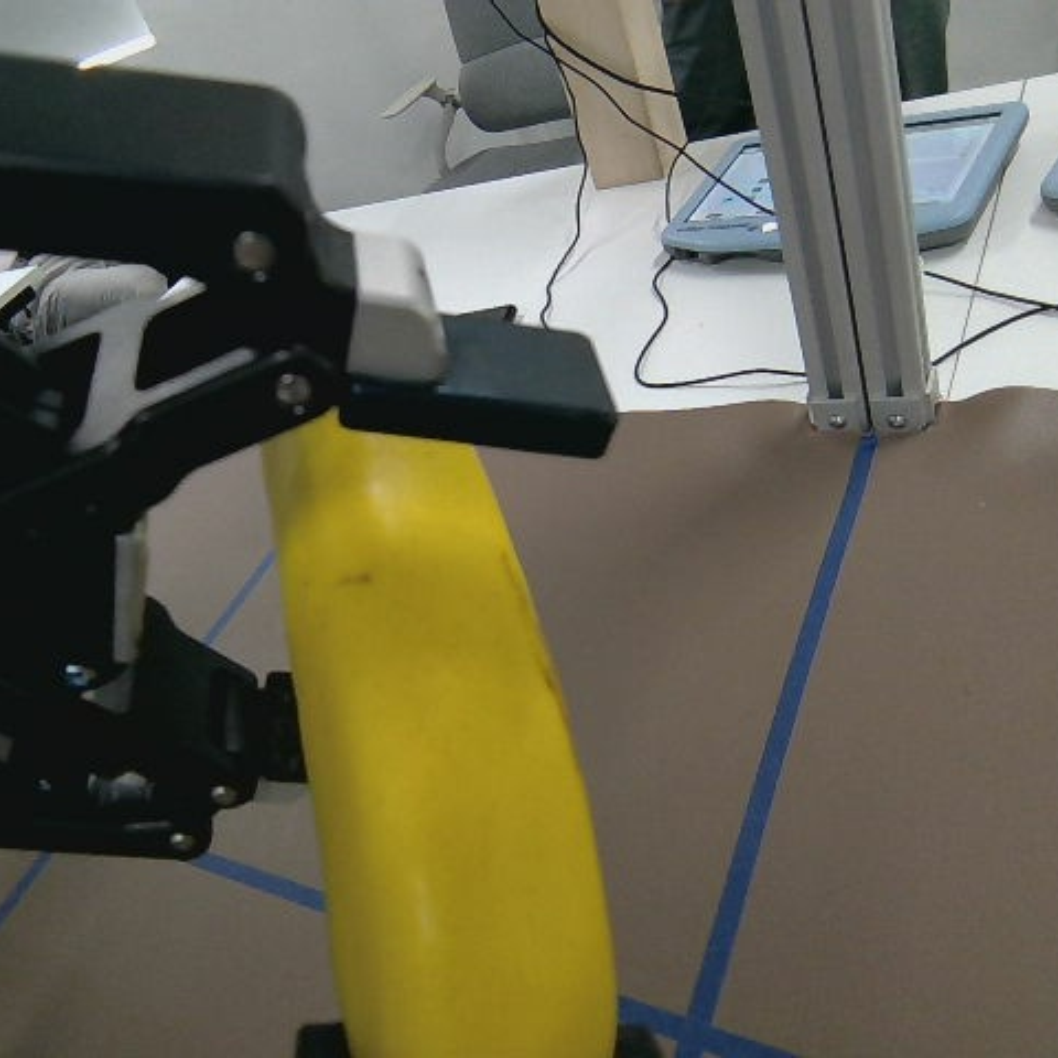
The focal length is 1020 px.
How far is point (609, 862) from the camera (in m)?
0.47
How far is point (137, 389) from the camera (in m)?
0.17
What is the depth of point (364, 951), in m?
0.13
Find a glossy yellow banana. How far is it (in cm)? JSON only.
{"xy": [466, 898], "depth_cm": 13.0}
